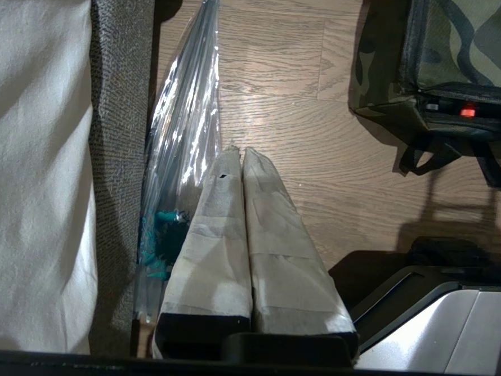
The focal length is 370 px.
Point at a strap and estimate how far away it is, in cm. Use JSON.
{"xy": [446, 154], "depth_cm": 55.6}
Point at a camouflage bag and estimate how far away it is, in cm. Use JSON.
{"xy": [459, 79], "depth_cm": 42.2}
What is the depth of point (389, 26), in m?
0.479
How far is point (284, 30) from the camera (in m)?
0.596
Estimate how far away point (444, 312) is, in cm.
35.7
